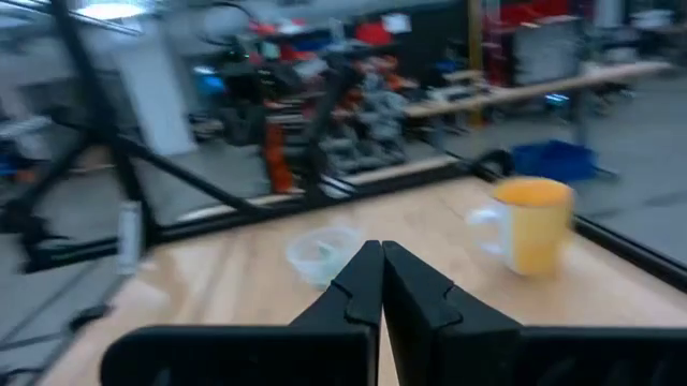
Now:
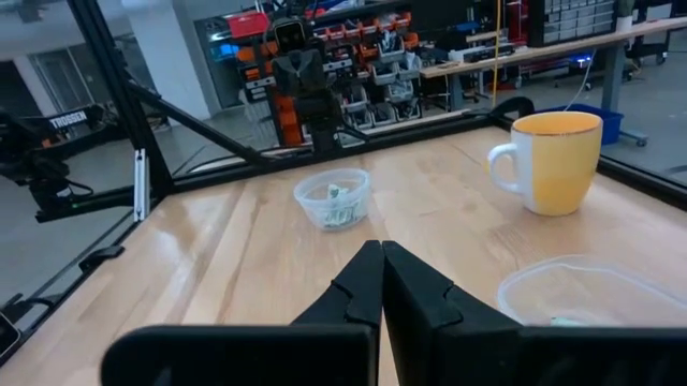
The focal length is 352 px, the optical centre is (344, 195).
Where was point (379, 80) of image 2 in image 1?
[363, 119]
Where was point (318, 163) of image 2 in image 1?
[308, 212]
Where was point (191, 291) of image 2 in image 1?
hidden
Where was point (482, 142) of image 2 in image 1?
[464, 193]
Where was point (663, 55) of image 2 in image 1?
[632, 95]
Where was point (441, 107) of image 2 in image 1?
[424, 141]
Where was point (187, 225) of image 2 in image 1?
[177, 280]
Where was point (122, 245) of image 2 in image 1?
[111, 303]
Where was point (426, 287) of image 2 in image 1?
on the gripper
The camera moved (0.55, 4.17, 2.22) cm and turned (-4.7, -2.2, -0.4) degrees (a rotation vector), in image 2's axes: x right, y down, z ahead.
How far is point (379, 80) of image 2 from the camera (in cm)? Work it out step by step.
Match in image 1: (363, 119)
Lens distortion: small
Corrected for the turn = (363, 119) rotated by (4.7, 2.2, 0.4) degrees = (378, 88)
Shift in y = 88 - 80 = 8 px, too small to triangulate
Depth by eye ≈ 225.0 cm
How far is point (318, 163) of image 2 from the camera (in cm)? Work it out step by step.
Match in image 1: (308, 212)
Lens distortion: small
Corrected for the turn = (308, 212) rotated by (4.7, 2.2, 0.4) degrees = (322, 183)
Shift in y = 183 - 163 = 20 px
Pixels from centre = 183 - 195 = -12 px
Depth = (focal length · move down - pixels from centre · move ahead) / shift = (352 · 4.17 - (-12) · 2.22) / 20 = (1467.84 - (-26.64)) / 20 = 1494.48 / 20 = 74.7 cm
